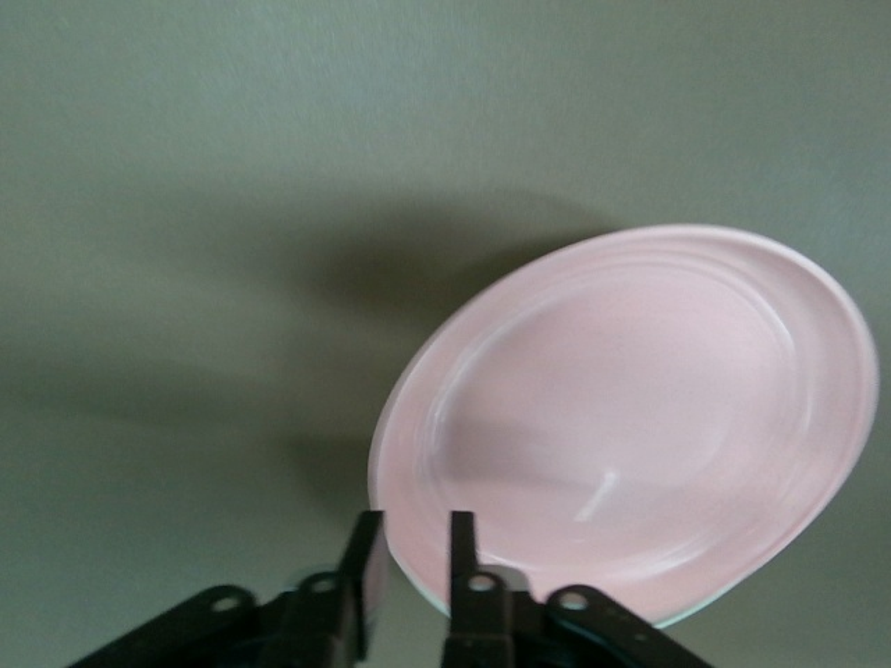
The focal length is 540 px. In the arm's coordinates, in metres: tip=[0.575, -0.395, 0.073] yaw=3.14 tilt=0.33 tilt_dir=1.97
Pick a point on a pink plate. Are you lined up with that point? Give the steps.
Pink plate: at (627, 418)
Going straight down, the gripper lands at: (404, 441)
Error right in the picture ≈ 0.098 m
Error up in the picture ≈ -0.002 m
Picture right, in the arm's axes = (cos(yaw), sin(yaw)) = (cos(3.14), sin(3.14)) = (-1.000, 0.002)
Picture up, in the arm's axes = (-sin(yaw), cos(yaw)) = (-0.002, -1.000)
Move = error right × picture right + error up × picture up = 0.098 × (-1.000, 0.002) + (-0.002) × (-0.002, -1.000) = (-0.098, 0.002) m
Target = tip + move = (0.575, -0.395) + (-0.098, 0.002) = (0.477, -0.393) m
Distance to move = √((-0.098)² + 0.002²) = 0.098 m
Lined up (within 0.02 m)? 0.098 ≥ 0.02, so no
